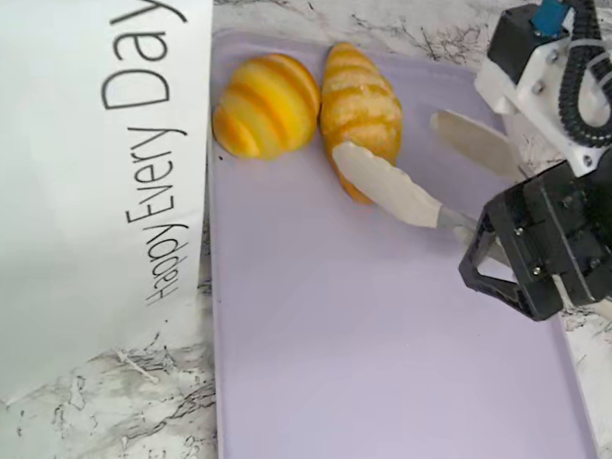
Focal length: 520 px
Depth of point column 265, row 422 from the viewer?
32.4 centimetres
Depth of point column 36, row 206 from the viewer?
19.7 centimetres
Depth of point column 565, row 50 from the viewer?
25.5 centimetres
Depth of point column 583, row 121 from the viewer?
24.0 centimetres
